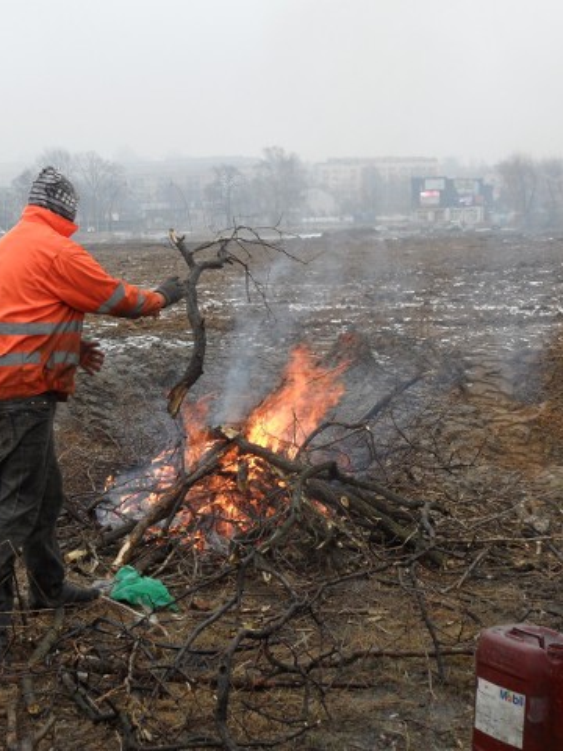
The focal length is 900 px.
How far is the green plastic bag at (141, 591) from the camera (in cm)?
468.0
